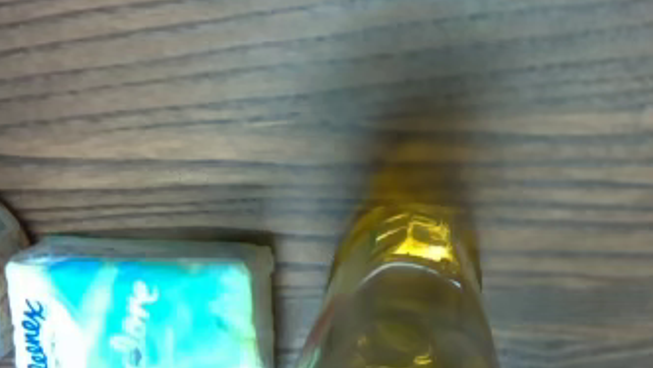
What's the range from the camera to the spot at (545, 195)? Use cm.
about 18.9 cm
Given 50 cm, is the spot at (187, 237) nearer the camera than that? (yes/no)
yes
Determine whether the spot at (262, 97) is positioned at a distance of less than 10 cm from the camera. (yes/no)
no
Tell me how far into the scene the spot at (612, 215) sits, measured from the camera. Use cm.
about 18.7 cm
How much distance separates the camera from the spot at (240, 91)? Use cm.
about 19.8 cm
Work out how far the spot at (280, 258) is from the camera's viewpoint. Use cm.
about 20.6 cm
